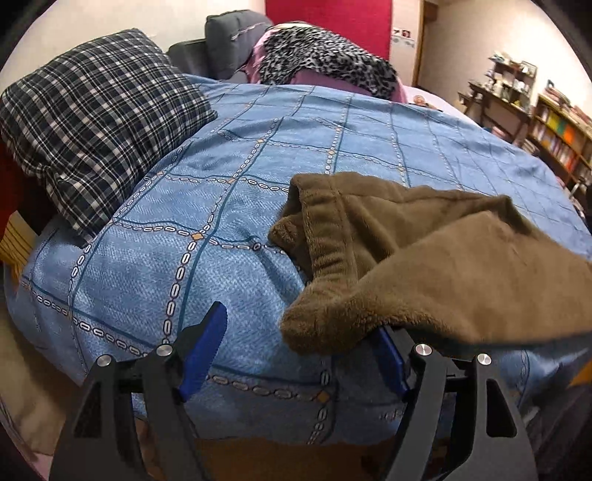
Question: I want to know how far the spot at (442, 98) is from the brown fleece pants at pixel (425, 259).
[a] 204.8 inches
[b] 20.9 inches
[c] 95.7 inches
[d] 44.7 inches
Answer: [a] 204.8 inches

Question: The blue bed cover at pixel (259, 155) or the brown fleece pants at pixel (425, 259): which one is farther away from the camera?
[a] the brown fleece pants
[b] the blue bed cover
Answer: [b] the blue bed cover

Question: Would the leopard-print blanket at pixel (325, 62) be farther from the viewpoint than the spot at (442, 98)?
[a] No
[b] Yes
Answer: [a] No

Question: Depth estimate for the spot at (317, 60), please.
[a] 63.3 inches
[b] 31.5 inches
Answer: [b] 31.5 inches

